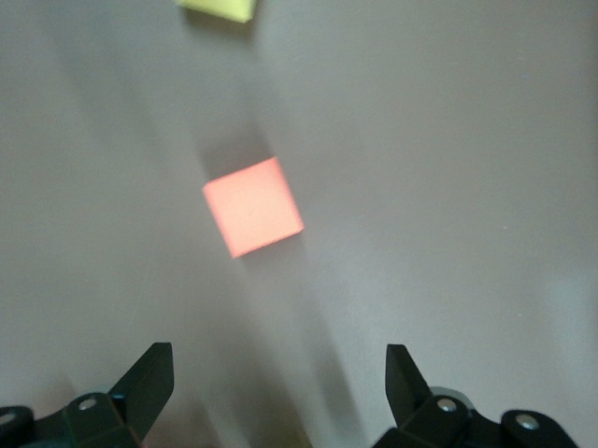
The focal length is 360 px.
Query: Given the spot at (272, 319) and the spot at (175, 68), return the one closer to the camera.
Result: the spot at (175, 68)
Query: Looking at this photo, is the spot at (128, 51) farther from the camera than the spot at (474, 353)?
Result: no
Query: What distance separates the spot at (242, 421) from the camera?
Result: 38.7 centimetres
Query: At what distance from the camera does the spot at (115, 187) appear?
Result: 33.3 centimetres
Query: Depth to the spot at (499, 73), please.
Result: 33.7 centimetres
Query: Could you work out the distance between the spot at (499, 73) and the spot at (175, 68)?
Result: 29.8 centimetres
